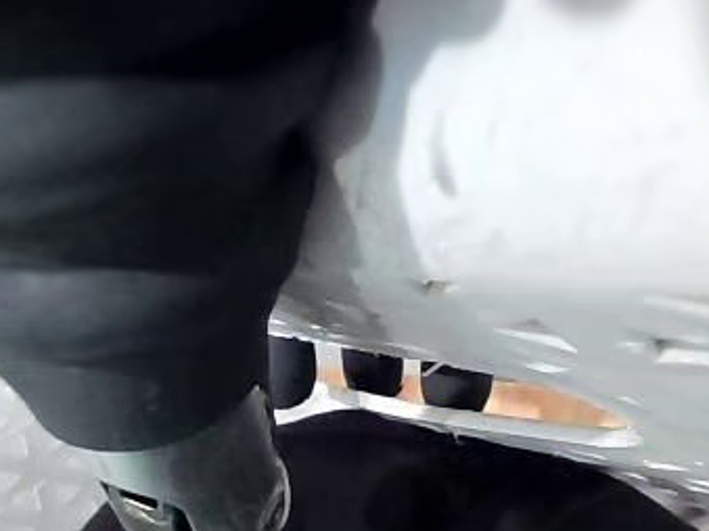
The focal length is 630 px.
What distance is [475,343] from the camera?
84 millimetres

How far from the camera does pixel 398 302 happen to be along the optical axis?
3.10 inches

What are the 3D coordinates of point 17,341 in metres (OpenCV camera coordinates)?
(-0.033, 0.008, 0.063)

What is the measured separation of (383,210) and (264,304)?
17 mm

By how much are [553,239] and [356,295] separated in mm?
30

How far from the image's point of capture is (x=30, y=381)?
0.220 ft

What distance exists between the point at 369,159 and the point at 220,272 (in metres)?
0.018

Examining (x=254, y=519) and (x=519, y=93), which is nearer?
(x=519, y=93)

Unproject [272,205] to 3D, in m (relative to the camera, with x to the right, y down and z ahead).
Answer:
(-0.008, -0.006, 0.063)

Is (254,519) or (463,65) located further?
(254,519)

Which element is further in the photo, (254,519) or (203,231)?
(254,519)

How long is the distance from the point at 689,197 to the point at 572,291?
16mm

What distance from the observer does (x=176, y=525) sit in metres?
0.079

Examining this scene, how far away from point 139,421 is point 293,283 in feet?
0.086

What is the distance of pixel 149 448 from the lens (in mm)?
72

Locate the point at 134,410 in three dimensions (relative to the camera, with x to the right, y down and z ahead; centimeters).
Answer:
(-2.4, 1.6, 7.0)

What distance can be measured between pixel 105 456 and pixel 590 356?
0.191ft

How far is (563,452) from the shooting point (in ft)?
0.380

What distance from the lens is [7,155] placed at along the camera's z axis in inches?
1.97

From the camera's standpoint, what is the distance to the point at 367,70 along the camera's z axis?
0.194 feet

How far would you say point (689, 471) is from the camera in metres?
0.097
